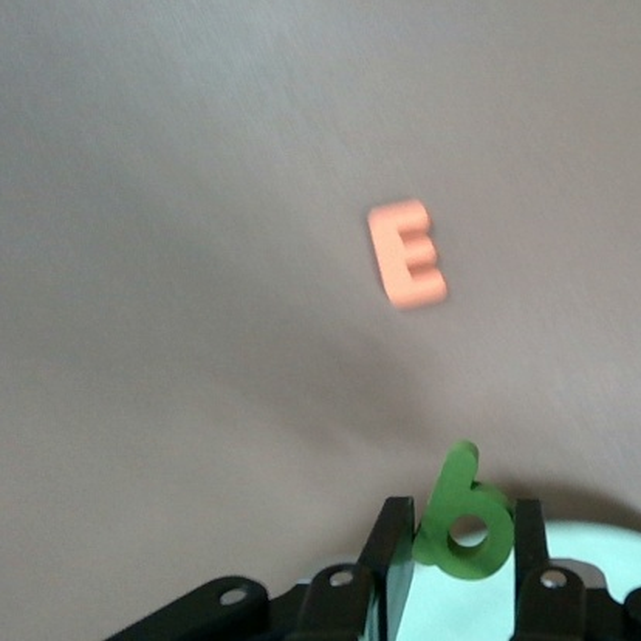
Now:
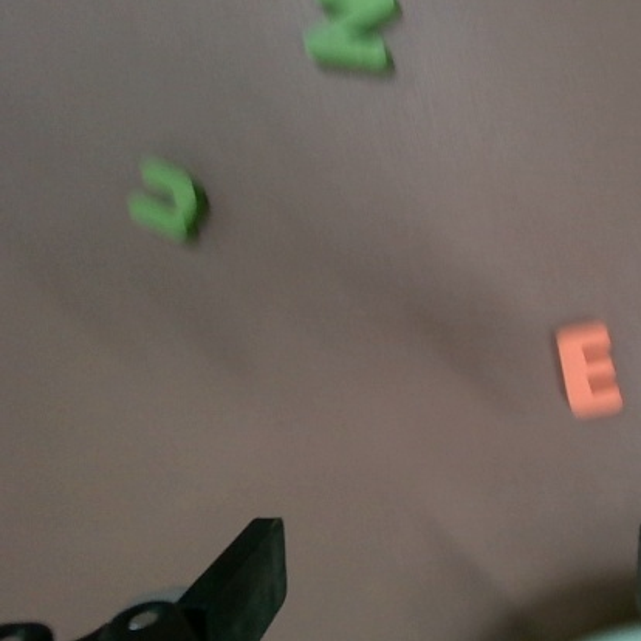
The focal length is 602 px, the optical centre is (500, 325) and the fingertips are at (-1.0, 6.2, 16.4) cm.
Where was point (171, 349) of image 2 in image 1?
out of view
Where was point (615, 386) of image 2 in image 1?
[437, 270]
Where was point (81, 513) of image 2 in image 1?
out of view
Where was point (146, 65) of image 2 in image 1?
out of view
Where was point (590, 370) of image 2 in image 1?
[409, 254]
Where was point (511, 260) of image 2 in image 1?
[315, 140]
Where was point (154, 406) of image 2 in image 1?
out of view
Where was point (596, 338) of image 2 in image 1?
[414, 218]
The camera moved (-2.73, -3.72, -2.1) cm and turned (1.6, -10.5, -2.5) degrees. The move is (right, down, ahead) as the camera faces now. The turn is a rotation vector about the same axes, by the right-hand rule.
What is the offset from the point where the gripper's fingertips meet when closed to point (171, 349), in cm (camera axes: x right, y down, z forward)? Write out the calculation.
Same point in image 1: out of view, so can't triangulate
Depth ~ 24.3 cm
Right of the camera = (x - centre x) * depth / focal length = (171 - 500) * 24.3 / 602 = -13.3 cm
Down from the camera = (y - centre y) * depth / focal length = (349 - 325) * 24.3 / 602 = 1.0 cm
Offset = (right, down, depth) - fingertips = (-13.3, 1.0, 24.3) - (-1.0, 6.2, 16.4) = (-12.3, -5.2, 7.9) cm
Would closing now pinch that exact spot? no
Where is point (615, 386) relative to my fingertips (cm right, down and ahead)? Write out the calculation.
Same point in image 1: (437, 270)
Lens distortion: small
Corrected for the turn = (437, 270) rotated by (-1.6, 10.5, 2.5) degrees = (550, 287)
Disparity in y = 287 - 386 = -99 px
Pixels from centre = 287 - 325 = -38 px
Depth = (focal length * move down - pixels from centre * move ahead) / disparity = (602 * (-3.72) - (-38) * (-2.1)) / (-99) = (-2239.44 - 79.8) / (-99) = -2319.24 / (-99) = 23.4 cm
Right of the camera = (x - centre x) * depth / focal length = (615 - 500) * 23.4 / 602 = 4.5 cm
Down from the camera = (y - centre y) * depth / focal length = (386 - 325) * 23.4 / 602 = 2.4 cm
Offset = (right, down, depth) - fingertips = (4.5, 2.4, 23.4) - (-1.0, 6.2, 16.4) = (5.5, -3.8, 7.0) cm
Would closing now pinch that exact spot? no
